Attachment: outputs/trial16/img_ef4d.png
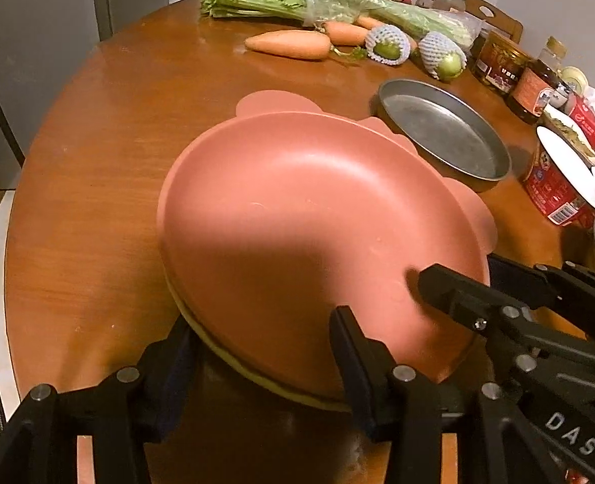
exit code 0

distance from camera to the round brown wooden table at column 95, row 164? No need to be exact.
17 cm
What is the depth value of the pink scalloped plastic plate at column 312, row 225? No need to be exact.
15 cm
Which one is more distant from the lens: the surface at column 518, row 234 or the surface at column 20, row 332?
the surface at column 518, row 234
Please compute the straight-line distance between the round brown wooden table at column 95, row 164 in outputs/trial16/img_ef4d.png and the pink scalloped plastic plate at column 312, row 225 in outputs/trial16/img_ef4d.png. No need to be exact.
14 cm
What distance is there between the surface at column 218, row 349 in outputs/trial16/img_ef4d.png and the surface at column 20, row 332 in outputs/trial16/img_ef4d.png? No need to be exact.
11 cm
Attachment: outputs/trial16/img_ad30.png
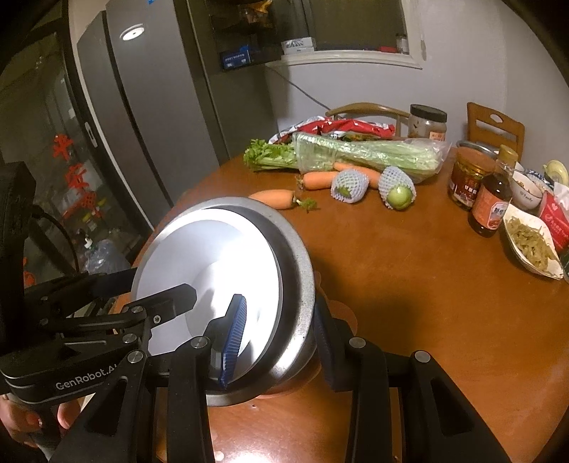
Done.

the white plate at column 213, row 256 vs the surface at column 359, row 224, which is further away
the surface at column 359, row 224
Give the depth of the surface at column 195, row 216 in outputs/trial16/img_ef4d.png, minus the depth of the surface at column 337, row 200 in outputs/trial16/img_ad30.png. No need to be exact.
-23 cm
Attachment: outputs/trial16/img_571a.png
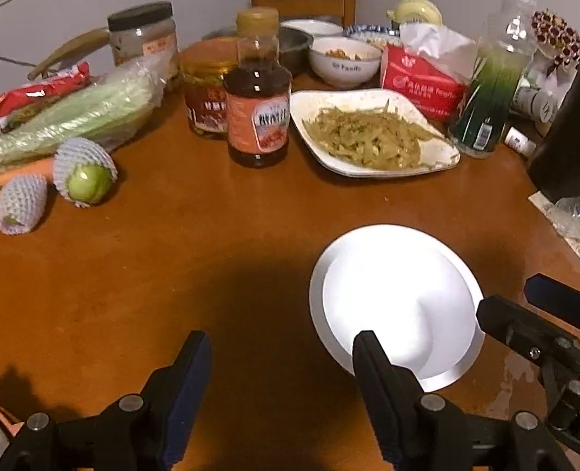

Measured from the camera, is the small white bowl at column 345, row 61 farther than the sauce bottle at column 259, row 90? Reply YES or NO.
YES
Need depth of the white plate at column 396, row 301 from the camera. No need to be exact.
21 cm
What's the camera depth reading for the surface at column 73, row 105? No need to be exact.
28 cm
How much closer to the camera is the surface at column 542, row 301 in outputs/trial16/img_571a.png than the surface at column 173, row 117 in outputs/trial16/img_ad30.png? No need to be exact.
59 cm
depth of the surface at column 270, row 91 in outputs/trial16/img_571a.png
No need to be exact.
26 cm
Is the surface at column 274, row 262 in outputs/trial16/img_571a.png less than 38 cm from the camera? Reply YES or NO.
YES
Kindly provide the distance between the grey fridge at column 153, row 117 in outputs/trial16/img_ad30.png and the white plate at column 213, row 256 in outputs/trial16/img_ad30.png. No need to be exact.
100 cm
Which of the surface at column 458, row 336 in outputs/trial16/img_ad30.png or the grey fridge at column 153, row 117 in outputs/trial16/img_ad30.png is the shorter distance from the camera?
the surface at column 458, row 336 in outputs/trial16/img_ad30.png
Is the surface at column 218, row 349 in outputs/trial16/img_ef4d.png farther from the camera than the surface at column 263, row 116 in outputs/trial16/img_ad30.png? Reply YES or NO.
NO
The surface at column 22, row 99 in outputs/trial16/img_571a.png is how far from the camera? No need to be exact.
28 cm
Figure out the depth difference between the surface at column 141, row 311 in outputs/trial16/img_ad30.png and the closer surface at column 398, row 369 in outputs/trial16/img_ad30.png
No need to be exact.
3 cm
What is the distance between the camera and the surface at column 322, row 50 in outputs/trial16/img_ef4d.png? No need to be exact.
28 cm
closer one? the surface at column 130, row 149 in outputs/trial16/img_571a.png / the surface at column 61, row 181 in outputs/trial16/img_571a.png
the surface at column 61, row 181 in outputs/trial16/img_571a.png
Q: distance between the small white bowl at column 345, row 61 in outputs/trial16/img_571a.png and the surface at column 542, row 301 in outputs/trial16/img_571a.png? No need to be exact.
38 cm
